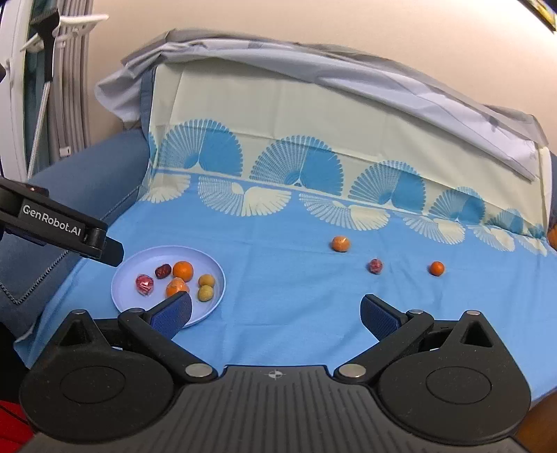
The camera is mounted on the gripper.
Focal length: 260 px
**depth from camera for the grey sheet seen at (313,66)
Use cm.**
62.0

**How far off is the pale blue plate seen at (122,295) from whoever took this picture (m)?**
0.375

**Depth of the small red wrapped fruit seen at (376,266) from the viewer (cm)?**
52.1

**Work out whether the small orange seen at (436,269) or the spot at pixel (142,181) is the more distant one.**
spot at pixel (142,181)

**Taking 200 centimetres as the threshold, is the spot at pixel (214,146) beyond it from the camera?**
Nope

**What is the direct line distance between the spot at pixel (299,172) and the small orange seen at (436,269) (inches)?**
18.4

